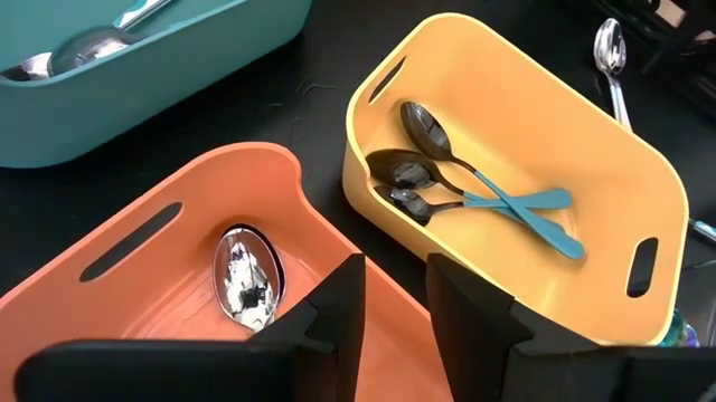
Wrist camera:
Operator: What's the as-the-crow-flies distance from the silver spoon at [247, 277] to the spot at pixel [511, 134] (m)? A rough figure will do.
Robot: 0.22
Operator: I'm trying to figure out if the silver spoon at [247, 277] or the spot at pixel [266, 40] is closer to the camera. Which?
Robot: silver spoon at [247, 277]
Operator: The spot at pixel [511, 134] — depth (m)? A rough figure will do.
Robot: 0.28
